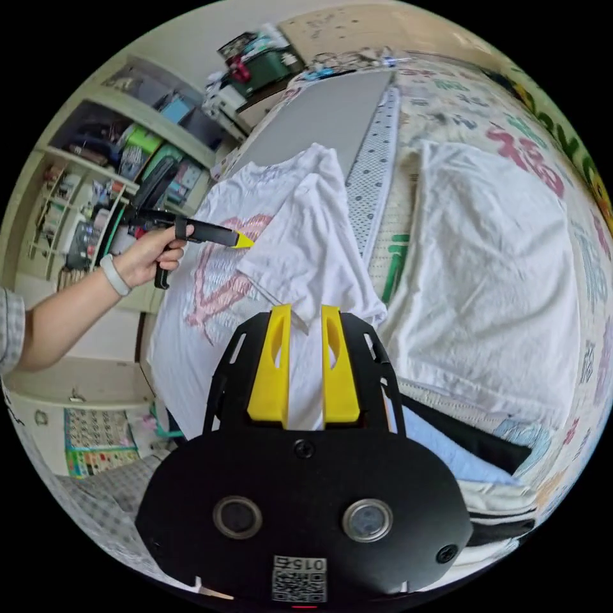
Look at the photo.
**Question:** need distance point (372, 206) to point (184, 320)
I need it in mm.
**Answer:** 540 millimeters

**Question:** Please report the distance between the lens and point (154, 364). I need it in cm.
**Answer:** 51.3 centimeters

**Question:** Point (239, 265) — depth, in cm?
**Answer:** 37.2 centimeters

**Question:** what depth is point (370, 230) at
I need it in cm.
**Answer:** 25.5 centimeters

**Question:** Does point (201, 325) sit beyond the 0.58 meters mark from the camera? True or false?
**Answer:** false

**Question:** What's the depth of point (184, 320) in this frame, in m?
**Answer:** 0.454 meters

